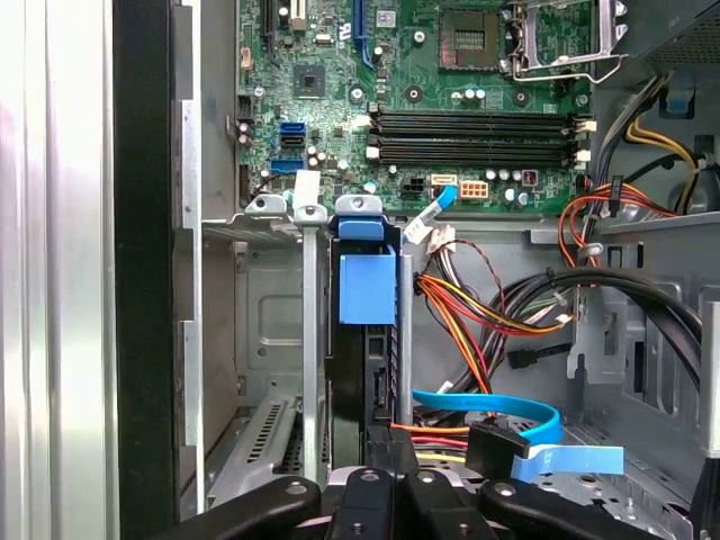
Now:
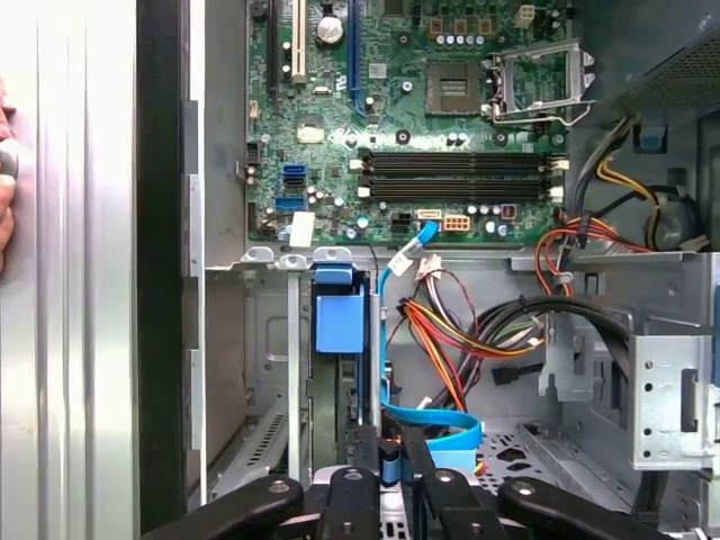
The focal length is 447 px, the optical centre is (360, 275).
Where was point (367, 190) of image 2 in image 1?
[376, 151]
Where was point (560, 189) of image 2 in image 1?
[588, 153]
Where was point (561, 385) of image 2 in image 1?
[591, 366]
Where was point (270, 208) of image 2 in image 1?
[265, 171]
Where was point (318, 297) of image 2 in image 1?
[342, 256]
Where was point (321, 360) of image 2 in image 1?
[343, 334]
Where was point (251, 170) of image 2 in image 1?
[243, 127]
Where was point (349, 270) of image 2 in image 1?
[379, 223]
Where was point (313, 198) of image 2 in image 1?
[314, 160]
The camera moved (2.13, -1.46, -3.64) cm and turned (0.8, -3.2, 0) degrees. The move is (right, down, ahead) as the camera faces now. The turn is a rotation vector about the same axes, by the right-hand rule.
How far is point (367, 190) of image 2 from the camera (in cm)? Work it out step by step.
Match in image 1: (376, 151)
Lens distortion: small
Corrected for the turn = (376, 151) rotated by (-0.8, 3.2, 0) degrees = (401, 157)
Shift in x = 401 - 367 = 34 px
Pixels from centre = 401 - 360 = 41 px
Depth = (focal length * move right - pixels from centre * move ahead) / shift = (447 * 2.13 - 41 * (-3.64)) / 34 = (952.11 - (-149.24)) / 34 = 1101.35 / 34 = 32.4 cm
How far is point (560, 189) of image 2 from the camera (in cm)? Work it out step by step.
Match in image 1: (588, 153)
Lens distortion: small
Corrected for the turn = (588, 153) rotated by (-0.8, 3.2, 0) degrees = (619, 156)
Shift in x = 619 - 560 = 59 px
Pixels from centre = 619 - 360 = 259 px
Depth = (focal length * move right - pixels from centre * move ahead) / shift = (447 * 2.13 - 259 * (-3.64)) / 59 = (952.11 - (-942.76)) / 59 = 1894.87 / 59 = 32.1 cm
